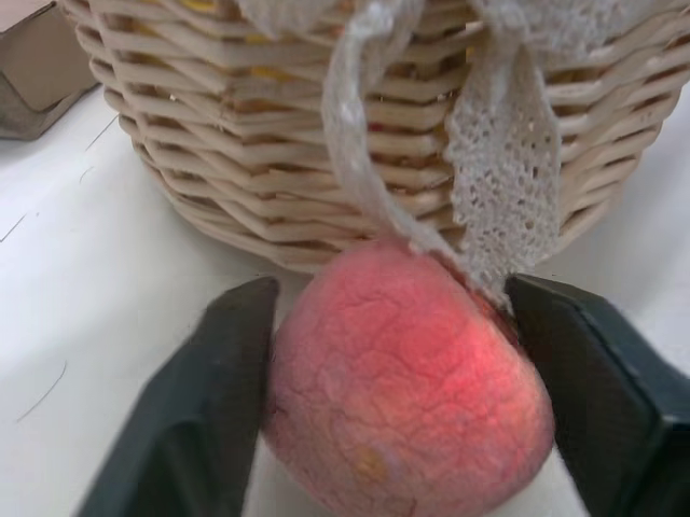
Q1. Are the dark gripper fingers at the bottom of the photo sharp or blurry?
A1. blurry

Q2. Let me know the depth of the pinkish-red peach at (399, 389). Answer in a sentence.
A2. The depth is 6.8 centimetres.

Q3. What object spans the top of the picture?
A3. a wicker basket

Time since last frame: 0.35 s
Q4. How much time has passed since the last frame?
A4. 0.35 s

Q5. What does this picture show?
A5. A dark two-fingered gripper is around a wrinkled pinkish-red fruit that looks like a peach, in front of a wicker basket with a lace ribbon on a white surface.

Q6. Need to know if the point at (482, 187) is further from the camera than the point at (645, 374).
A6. yes

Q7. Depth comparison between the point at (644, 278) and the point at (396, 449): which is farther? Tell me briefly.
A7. Looks like the point at (644, 278).

